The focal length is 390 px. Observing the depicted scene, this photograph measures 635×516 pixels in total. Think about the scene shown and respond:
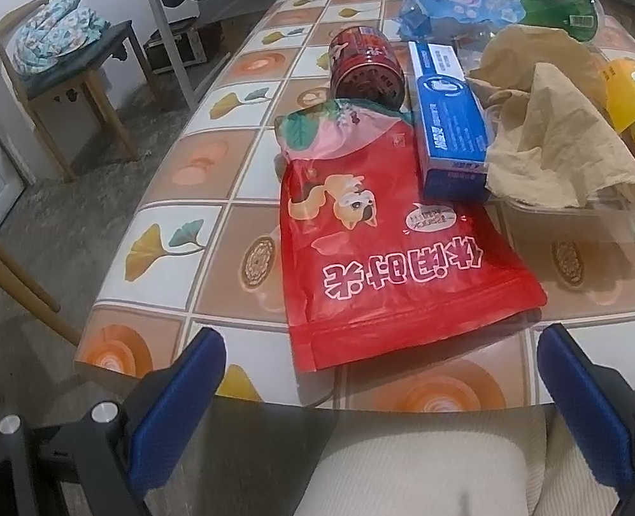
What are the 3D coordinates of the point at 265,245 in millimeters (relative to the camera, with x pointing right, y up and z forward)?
(-35, 8, 260)

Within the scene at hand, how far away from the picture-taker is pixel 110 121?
3.799 ft

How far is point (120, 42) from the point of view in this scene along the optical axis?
1121mm

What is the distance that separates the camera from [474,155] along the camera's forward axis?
21.6cm

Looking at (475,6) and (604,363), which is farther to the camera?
(475,6)

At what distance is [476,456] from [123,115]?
1.838 m

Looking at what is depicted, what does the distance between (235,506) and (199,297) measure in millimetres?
549

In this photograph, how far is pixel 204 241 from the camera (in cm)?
27.0

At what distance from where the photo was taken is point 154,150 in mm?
1294

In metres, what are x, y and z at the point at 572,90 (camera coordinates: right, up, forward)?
(0.145, 0.096, 0.175)

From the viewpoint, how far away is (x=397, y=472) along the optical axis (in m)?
0.193

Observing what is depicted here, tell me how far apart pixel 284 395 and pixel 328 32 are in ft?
1.570

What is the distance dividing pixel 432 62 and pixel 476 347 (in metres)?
0.248

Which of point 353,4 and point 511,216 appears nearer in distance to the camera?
point 511,216

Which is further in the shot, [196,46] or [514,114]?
[196,46]

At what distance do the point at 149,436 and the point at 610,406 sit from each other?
98 mm

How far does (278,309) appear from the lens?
0.229 meters

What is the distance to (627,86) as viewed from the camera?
0.187m

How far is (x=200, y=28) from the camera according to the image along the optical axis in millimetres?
1568

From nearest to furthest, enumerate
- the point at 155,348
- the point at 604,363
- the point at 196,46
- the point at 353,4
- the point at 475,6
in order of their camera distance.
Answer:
the point at 604,363, the point at 155,348, the point at 475,6, the point at 353,4, the point at 196,46

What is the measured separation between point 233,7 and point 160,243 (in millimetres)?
1208

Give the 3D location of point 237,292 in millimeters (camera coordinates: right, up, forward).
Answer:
(-50, -21, 240)

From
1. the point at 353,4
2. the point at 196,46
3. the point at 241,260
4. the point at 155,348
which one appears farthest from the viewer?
the point at 196,46
